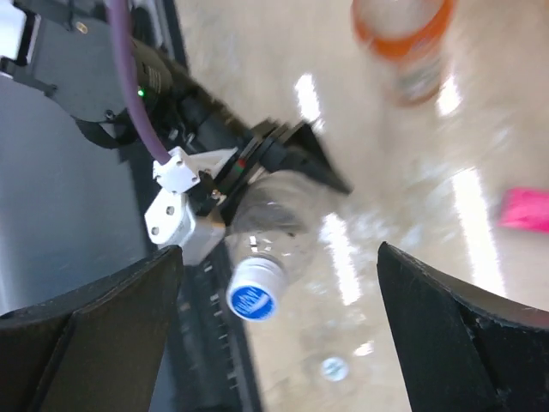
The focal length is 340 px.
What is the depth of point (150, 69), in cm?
20.8
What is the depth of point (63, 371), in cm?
7.0
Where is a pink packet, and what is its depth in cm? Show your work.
Location: (525, 212)
Edges: (523, 229), (528, 189)
Apparent size = √((528 - 523)² + (229 - 189)²) = 40 px
Actual size ≈ 3.7 cm
Depth = focal length · actual size / apparent size = 340 · 3.7 / 40 = 31.4 cm
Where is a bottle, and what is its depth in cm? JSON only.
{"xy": [271, 240], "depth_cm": 21.5}
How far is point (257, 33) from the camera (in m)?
0.44
